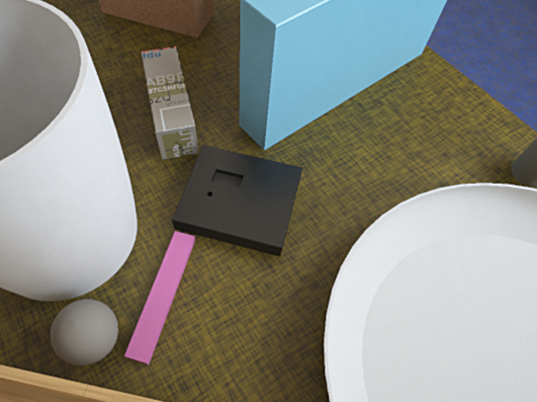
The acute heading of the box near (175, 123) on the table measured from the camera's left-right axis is 74 deg.
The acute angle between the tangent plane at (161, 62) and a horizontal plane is 0 deg.
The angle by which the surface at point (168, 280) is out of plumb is 90 deg.
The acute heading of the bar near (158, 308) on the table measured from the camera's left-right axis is 76 deg.
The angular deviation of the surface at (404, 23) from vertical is 0 deg.
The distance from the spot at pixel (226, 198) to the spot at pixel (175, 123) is 0.077 m.
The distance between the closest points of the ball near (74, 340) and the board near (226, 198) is 0.081 m.
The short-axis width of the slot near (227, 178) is 0.013 m.
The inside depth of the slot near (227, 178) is 0.005 m.
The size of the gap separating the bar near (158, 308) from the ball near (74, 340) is 0.010 m.
